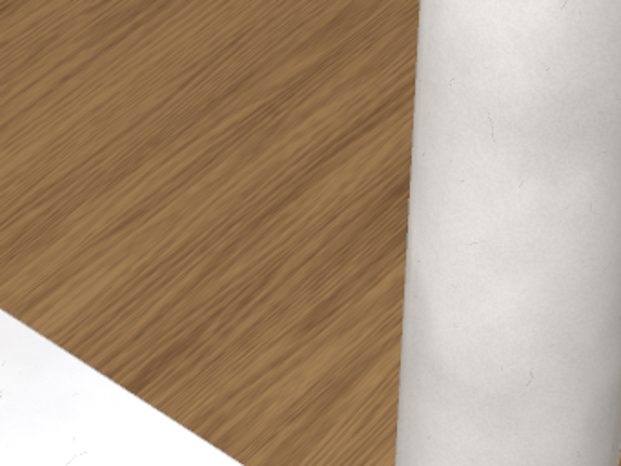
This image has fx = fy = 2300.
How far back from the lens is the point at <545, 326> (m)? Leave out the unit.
0.575
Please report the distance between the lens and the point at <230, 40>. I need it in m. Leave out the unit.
2.220
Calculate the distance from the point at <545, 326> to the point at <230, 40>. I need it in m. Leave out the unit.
1.664
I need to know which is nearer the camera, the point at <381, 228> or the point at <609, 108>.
point at <609, 108>
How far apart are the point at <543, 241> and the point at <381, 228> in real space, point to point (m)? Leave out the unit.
1.476
